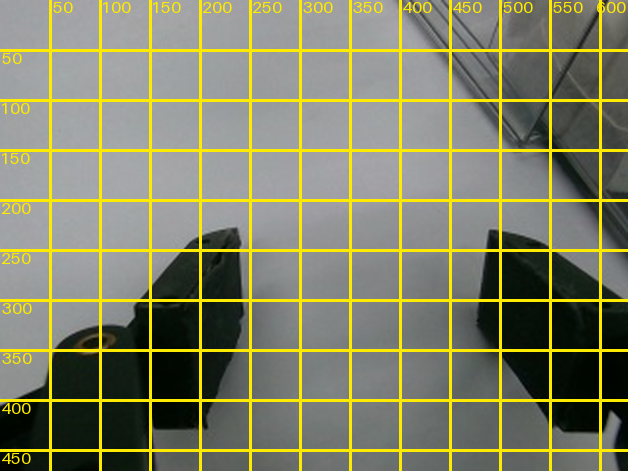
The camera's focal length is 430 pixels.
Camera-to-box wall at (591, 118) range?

roughly 11.1 centimeters

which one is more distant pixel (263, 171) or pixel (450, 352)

pixel (263, 171)

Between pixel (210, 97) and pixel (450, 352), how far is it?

roughly 11.4 centimeters

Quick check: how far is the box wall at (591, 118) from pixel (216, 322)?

roughly 10.7 centimeters

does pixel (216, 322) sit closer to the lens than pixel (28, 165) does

yes

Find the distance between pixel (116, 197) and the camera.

roughly 12.8 centimeters

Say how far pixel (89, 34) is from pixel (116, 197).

roughly 8.7 centimeters

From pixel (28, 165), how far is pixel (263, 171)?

roughly 7.6 centimeters

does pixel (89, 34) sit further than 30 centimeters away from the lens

no

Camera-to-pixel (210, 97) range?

roughly 15.1 centimeters

